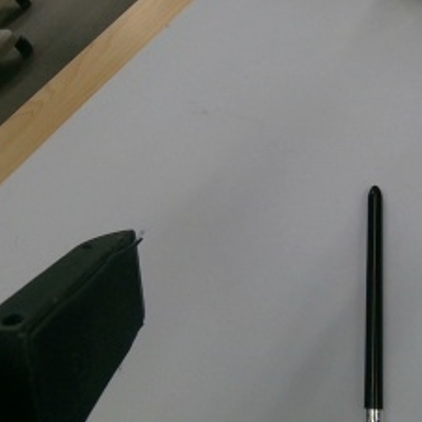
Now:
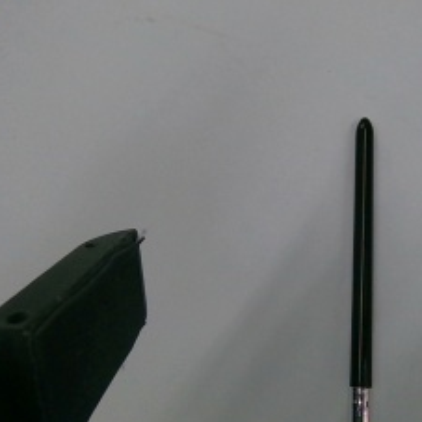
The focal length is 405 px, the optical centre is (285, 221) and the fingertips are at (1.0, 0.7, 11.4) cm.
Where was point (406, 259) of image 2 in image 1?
[412, 298]
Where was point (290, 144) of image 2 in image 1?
[313, 207]
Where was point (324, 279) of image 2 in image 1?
[340, 315]
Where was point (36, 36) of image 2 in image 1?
[115, 125]
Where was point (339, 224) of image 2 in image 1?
[353, 270]
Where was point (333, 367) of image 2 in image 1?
[349, 393]
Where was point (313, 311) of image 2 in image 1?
[331, 343]
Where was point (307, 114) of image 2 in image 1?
[327, 183]
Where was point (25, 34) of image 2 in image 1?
[107, 123]
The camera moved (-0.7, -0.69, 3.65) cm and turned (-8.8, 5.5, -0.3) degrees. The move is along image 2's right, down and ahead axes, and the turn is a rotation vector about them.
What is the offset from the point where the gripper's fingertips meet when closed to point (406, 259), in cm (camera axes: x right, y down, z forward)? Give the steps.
Same point in image 1: (412, 298)
Lens distortion: small
With the camera's turn undone = (412, 298) rotated by (8.8, -5.5, 0.3) degrees = (368, 234)
Disparity in x = 368 - 406 = -38 px
Pixels from centre = 368 - 285 = 83 px
Depth = (focal length * move right - pixels from centre * move ahead) / disparity = (405 * (-0.7) - 83 * 3.65) / (-38) = (-283.5 - 302.95) / (-38) = -586.45 / (-38) = 15.4 cm
Right of the camera = (x - centre x) * depth / focal length = (406 - 285) * 15.4 / 405 = 4.6 cm
Down from the camera = (y - centre y) * depth / focal length = (259 - 221) * 15.4 / 405 = 1.4 cm
Offset = (right, down, depth) - fingertips = (4.6, 1.4, 15.4) - (1.0, 0.7, 11.4) = (3.6, 0.7, 4.0) cm
Would closing now pinch that exact spot? no
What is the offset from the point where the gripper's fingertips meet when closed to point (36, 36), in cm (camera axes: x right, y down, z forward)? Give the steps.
Same point in image 1: (115, 125)
Lens distortion: small, but the shift is too small to rely on once the turn is undone
Depth by eye ≈ 21.7 cm
Right of the camera ≈ -13.5 cm
Down from the camera ≈ -10.0 cm
Offset = (right, down, depth) - fingertips = (-13.5, -10.0, 21.7) - (1.0, 0.7, 11.4) = (-14.5, -10.7, 10.3) cm
Would closing now pinch that exact spot? no
